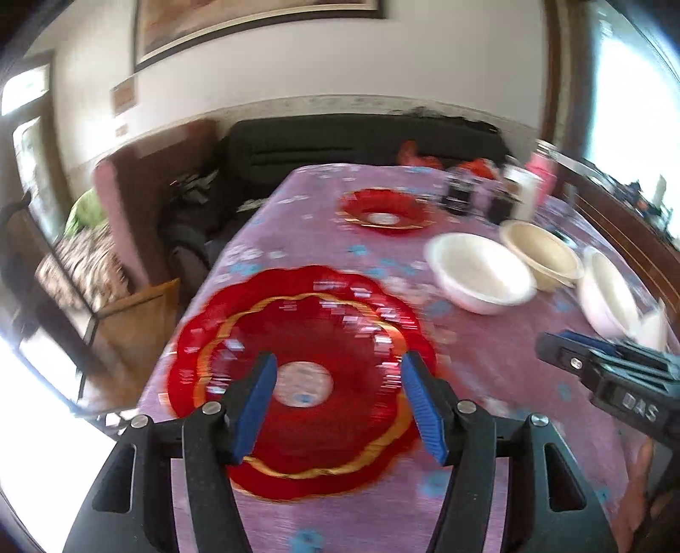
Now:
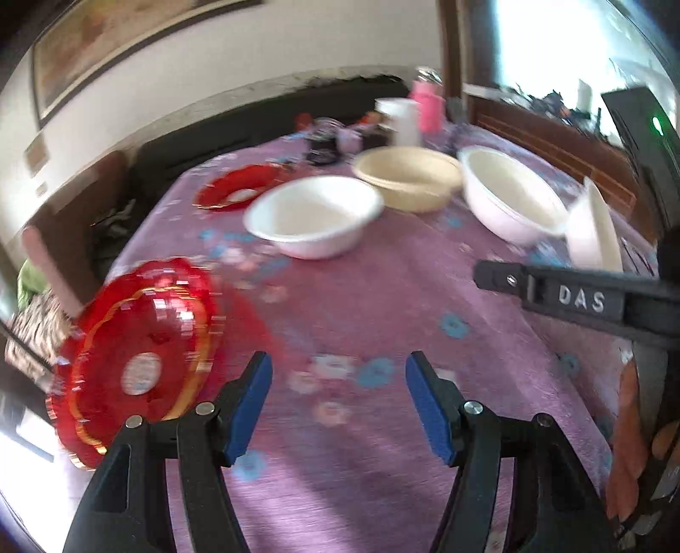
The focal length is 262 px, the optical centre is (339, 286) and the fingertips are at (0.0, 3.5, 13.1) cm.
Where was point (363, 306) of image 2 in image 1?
[512, 364]
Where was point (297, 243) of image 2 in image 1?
[471, 297]
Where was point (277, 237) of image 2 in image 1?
[459, 286]
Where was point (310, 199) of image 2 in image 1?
[470, 255]
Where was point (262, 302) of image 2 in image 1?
[436, 341]
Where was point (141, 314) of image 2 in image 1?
[305, 319]
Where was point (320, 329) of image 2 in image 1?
[485, 376]
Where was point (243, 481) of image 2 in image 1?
[427, 497]
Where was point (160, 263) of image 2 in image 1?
[339, 275]
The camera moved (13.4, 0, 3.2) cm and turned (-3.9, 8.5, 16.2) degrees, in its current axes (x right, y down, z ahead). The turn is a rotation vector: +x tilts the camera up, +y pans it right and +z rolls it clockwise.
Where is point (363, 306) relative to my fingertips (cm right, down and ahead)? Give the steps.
Match in image 1: (512, 364)
Lens distortion: too large to triangulate
Estimated depth: about 20.7 cm
Right of the camera = (x - centre x) * depth / focal length = (363 - 339) * 20.7 / 262 = 1.9 cm
Down from the camera = (y - centre y) * depth / focal length = (306 - 286) * 20.7 / 262 = 1.6 cm
Offset = (right, down, depth) - fingertips = (1.9, 1.6, 20.7) - (0.0, 3.5, 13.1) = (1.9, -1.9, 7.6) cm
Between the fingers? no
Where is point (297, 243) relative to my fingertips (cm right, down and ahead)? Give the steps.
Match in image 1: (471, 297)
Lens distortion: too large to triangulate
Estimated depth: about 21.4 cm
Right of the camera = (x - centre x) * depth / focal length = (297 - 339) * 21.4 / 262 = -3.4 cm
Down from the camera = (y - centre y) * depth / focal length = (243 - 286) * 21.4 / 262 = -3.5 cm
Offset = (right, down, depth) - fingertips = (-3.4, -3.5, 21.4) - (0.0, 3.5, 13.1) = (-3.4, -7.0, 8.3) cm
Between the fingers? no
